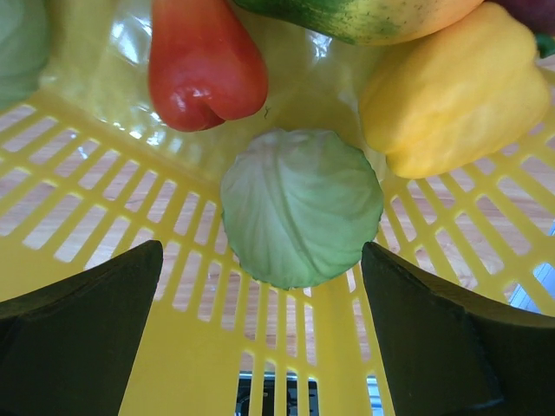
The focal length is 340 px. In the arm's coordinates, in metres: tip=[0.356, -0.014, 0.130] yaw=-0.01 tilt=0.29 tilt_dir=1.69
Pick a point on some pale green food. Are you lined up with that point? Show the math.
Pale green food: pixel (301, 194)
Going straight down, the gripper lands at: (265, 207)
Offset right in the picture ≈ 0.018 m
Offset up in the picture ≈ 0.009 m
Picture right, in the arm's axes = (cos(yaw), sin(yaw)) = (cos(-0.01), sin(-0.01)) = (1.000, -0.010)
Picture up, in the arm's axes = (-sin(yaw), cos(yaw)) = (0.010, 1.000)
Move = offset right × picture right + offset up × picture up = 0.018 × (1.000, -0.010) + 0.009 × (0.010, 1.000) = (0.018, 0.009) m
Goal = tip + move = (0.356, -0.014) + (0.018, 0.009) = (0.374, -0.005) m
Length of the move = √(0.018² + 0.009²) = 0.02012 m
Lined up (within 0.02 m)? 0.02012 ≥ 0.02, so no
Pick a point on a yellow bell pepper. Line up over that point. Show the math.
Yellow bell pepper: pixel (453, 94)
Going straight down, the gripper lands at: (265, 207)
Offset right in the picture ≈ 0.084 m
Offset up in the picture ≈ 0.059 m
Picture right, in the arm's axes = (cos(yaw), sin(yaw)) = (cos(-0.01), sin(-0.01)) = (1.000, -0.010)
Picture up, in the arm's axes = (-sin(yaw), cos(yaw)) = (0.010, 1.000)
Move = offset right × picture right + offset up × picture up = 0.084 × (1.000, -0.010) + 0.059 × (0.010, 1.000) = (0.085, 0.058) m
Goal = tip + move = (0.356, -0.014) + (0.085, 0.058) = (0.441, 0.044) m
Length of the move = √(0.085² + 0.058²) = 0.103 m
Lined up already (within 0.02 m)? 0.103 ≥ 0.02, so no
